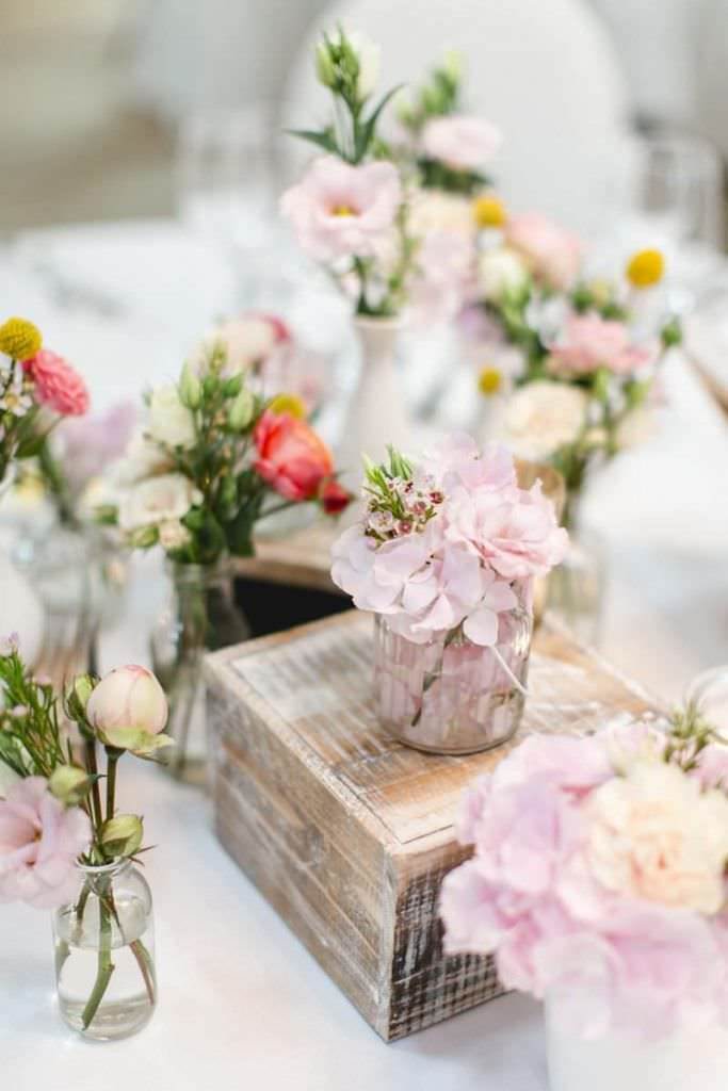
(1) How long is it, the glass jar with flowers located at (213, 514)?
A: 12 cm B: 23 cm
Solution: B
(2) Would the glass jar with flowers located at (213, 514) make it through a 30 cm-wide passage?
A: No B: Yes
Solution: B
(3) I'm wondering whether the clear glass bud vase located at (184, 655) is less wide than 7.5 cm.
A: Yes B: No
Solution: A
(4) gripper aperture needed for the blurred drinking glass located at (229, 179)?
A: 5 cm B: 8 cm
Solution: B
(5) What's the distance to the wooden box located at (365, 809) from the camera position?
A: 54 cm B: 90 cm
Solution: B
